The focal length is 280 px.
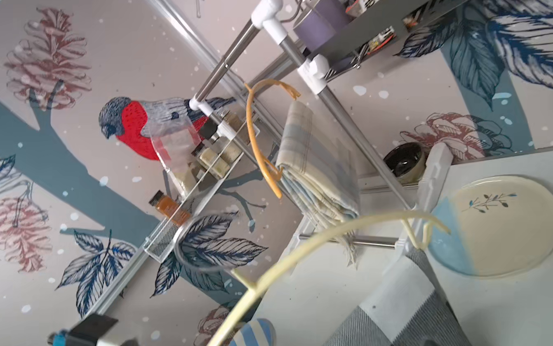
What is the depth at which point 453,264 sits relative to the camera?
1.631ft

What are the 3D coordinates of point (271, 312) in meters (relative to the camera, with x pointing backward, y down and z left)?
(-0.768, 0.373, 0.015)

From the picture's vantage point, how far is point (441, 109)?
0.649 m

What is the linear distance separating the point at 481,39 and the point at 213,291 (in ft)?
2.809

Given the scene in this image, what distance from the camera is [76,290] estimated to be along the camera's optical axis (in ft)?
2.165

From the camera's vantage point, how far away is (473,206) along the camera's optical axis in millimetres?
543

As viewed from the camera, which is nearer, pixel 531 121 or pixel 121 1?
pixel 531 121

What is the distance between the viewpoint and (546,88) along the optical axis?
0.518m

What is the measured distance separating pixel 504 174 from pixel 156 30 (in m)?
0.934

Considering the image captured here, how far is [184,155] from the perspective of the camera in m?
0.765

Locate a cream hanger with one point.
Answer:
[267,278]

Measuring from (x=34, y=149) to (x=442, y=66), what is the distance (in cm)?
92.2

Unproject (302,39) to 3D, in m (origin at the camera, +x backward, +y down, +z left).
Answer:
(-0.487, -0.208, -0.043)

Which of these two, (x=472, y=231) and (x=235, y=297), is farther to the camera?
(x=235, y=297)

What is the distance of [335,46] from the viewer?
45.9 cm

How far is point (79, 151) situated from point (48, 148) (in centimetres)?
6.0

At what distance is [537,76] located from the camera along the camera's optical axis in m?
0.517

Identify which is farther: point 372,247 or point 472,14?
point 372,247
